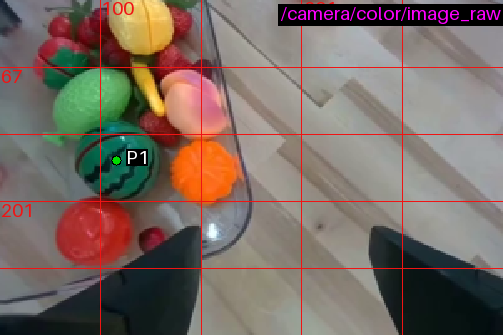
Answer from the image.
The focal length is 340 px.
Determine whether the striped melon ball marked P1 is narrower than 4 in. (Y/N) Y
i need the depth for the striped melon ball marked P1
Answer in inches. 9.5
